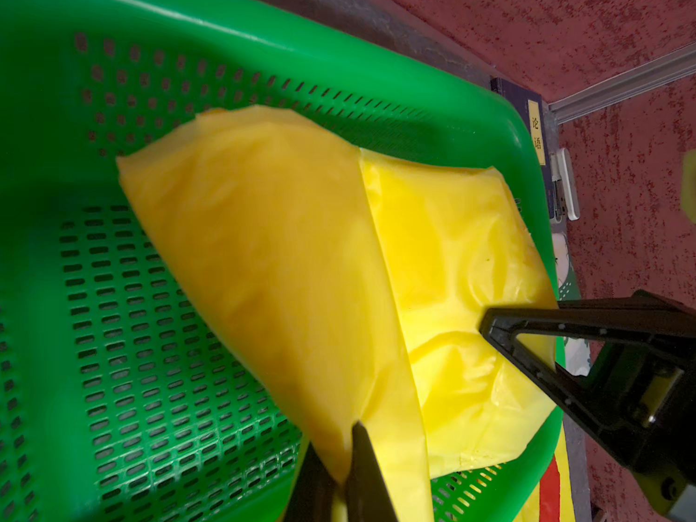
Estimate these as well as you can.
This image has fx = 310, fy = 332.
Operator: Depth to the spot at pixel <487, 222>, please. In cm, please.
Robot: 16.5 centimeters
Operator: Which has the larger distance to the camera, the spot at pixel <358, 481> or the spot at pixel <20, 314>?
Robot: The spot at pixel <20, 314>
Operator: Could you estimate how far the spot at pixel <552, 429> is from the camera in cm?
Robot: 25.8 centimeters
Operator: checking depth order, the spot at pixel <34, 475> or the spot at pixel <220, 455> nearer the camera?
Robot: The spot at pixel <34, 475>
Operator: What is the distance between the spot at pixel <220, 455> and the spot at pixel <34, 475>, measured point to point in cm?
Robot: 8.2 centimeters
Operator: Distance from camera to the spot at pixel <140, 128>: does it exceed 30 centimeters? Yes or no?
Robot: No
